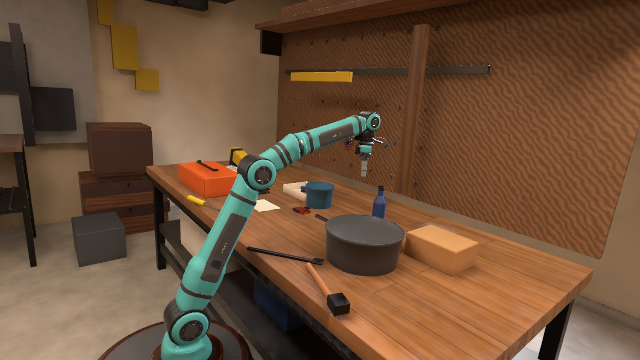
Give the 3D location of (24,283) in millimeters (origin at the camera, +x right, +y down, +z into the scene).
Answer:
(-2138, 749, 2484)

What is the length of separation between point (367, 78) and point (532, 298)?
163.6cm

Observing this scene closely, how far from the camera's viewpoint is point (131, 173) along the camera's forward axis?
3.368 metres

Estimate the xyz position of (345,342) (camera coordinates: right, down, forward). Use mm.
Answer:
(71, 451, 954)

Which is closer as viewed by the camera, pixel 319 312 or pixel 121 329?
pixel 319 312

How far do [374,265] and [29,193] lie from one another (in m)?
3.386

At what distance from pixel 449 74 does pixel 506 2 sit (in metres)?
0.400

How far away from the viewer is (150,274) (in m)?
2.715

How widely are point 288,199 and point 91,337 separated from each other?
140.5cm

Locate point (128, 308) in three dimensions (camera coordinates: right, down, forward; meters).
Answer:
(-1.277, 0.857, 2.289)

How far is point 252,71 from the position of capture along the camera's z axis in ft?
14.852

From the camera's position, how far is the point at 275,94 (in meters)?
4.818

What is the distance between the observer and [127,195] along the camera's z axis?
129.86 inches

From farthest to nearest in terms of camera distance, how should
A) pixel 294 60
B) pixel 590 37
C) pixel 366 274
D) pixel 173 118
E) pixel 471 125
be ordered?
pixel 173 118, pixel 294 60, pixel 471 125, pixel 590 37, pixel 366 274

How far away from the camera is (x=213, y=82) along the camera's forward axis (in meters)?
4.241

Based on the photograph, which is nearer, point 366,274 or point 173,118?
point 366,274

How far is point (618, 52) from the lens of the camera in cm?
131.3

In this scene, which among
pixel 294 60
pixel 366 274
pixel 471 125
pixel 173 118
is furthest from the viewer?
pixel 173 118

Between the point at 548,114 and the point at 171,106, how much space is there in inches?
147.33

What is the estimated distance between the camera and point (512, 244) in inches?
62.94

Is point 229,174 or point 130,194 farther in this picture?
point 130,194

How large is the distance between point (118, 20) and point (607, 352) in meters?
4.921

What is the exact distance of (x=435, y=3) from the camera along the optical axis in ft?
5.909
